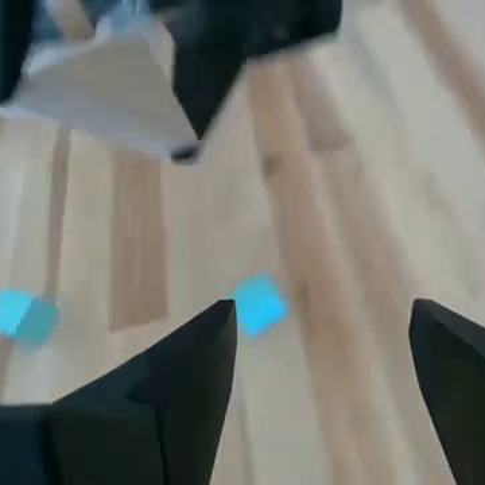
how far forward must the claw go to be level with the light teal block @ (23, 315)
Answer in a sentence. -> Counting only the direction the gripper points, the light teal block @ (23, 315) is ahead of the jaw tips by 0.169 m.
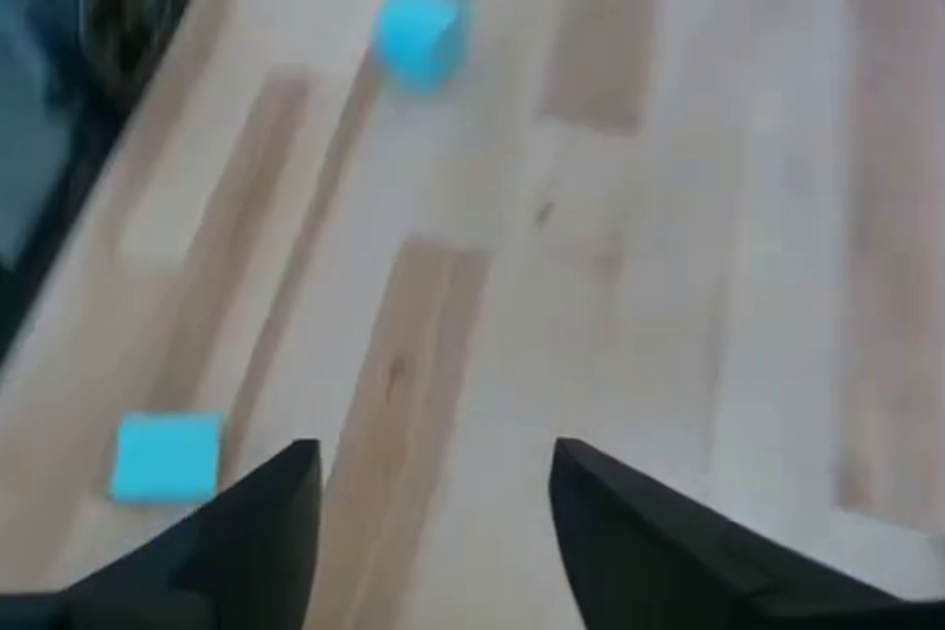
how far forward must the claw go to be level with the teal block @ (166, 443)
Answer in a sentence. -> Counting only the direction the gripper points, the teal block @ (166, 443) is ahead of the jaw tips by 0.127 m.
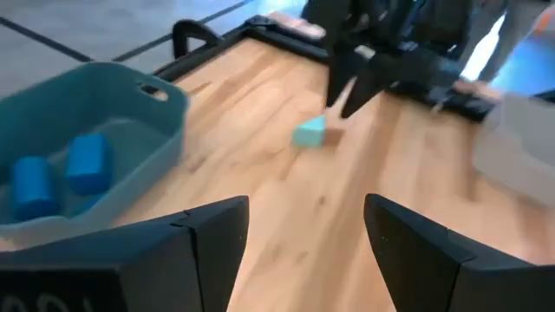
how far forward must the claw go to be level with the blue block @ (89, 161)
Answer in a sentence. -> Counting only the direction the gripper points, the blue block @ (89, 161) is ahead of the jaw tips by 0.174 m.
